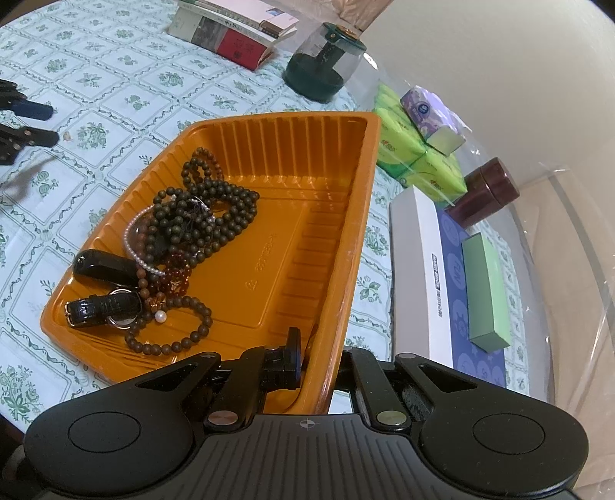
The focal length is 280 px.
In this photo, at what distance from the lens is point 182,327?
0.613ft

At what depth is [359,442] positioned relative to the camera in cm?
4.8

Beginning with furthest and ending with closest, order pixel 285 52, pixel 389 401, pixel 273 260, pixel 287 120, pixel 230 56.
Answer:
1. pixel 285 52
2. pixel 230 56
3. pixel 287 120
4. pixel 273 260
5. pixel 389 401

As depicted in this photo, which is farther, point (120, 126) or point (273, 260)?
point (120, 126)

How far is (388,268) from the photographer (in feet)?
1.278

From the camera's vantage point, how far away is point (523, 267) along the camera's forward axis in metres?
0.927

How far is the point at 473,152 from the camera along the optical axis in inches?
41.13

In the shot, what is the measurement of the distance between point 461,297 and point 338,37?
1.601 feet

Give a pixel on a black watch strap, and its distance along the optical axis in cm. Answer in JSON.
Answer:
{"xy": [103, 307], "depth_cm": 15.4}

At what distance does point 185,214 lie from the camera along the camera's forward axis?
21.9 cm

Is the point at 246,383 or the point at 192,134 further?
the point at 192,134

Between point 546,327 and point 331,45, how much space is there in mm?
1203

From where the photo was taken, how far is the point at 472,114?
1086 millimetres

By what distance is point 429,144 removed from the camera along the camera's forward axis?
0.497 meters

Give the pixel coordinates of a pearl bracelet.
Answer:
(127, 244)

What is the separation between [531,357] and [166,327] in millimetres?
947

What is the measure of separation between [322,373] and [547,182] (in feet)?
5.728

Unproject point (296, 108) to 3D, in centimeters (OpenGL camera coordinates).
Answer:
(-1.9, 27.3, -44.2)

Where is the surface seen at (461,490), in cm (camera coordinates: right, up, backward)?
(2.6, -3.8, -3.2)

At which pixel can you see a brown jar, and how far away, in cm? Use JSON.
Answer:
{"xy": [488, 192], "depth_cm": 52.6}

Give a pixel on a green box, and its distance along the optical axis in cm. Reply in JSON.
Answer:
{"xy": [486, 292], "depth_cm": 37.1}
